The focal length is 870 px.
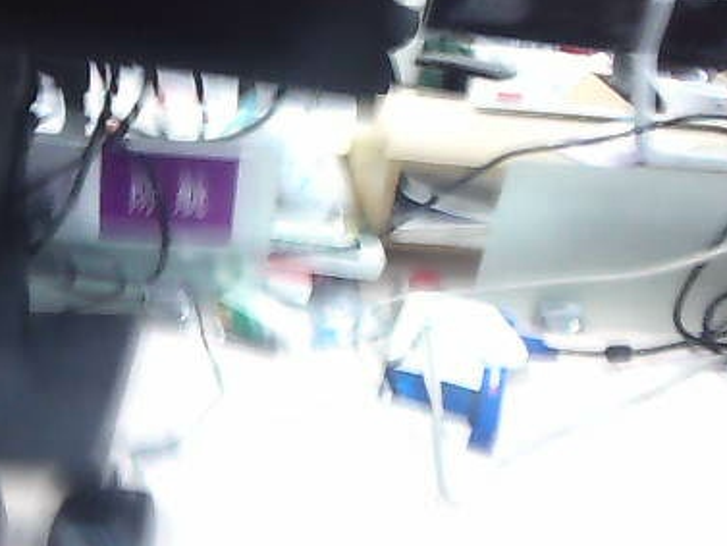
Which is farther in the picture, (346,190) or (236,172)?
(346,190)

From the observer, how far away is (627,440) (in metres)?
0.713

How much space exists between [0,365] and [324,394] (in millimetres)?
249

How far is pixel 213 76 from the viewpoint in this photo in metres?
0.492

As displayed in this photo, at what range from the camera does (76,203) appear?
689mm

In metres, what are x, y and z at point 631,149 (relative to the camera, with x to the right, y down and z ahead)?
(0.268, -0.124, 0.917)

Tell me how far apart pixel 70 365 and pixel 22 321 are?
0.055 m

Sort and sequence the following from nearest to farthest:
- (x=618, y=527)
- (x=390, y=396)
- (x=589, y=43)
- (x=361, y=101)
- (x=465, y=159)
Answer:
(x=361, y=101) → (x=618, y=527) → (x=390, y=396) → (x=465, y=159) → (x=589, y=43)

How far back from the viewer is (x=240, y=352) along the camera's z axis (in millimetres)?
727

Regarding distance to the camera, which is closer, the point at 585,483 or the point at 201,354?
the point at 585,483

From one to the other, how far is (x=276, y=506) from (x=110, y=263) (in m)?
0.270

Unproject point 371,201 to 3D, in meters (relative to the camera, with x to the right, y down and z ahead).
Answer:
(0.007, -0.071, 0.878)

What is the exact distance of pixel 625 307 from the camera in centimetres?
86.4

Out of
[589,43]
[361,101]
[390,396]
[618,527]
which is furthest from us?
[589,43]

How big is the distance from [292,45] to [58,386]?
1.016 feet

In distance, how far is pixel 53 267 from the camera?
701 mm

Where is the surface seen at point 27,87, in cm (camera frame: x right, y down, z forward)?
(-22.5, -12.5, 57.7)

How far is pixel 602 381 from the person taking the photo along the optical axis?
786mm

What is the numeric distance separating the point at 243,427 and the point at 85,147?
237 millimetres

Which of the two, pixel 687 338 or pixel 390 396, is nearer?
pixel 390 396

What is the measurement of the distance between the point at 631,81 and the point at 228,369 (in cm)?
53.7

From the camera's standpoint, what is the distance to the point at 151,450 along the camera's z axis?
59.2 cm

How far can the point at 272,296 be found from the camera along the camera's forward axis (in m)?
0.783
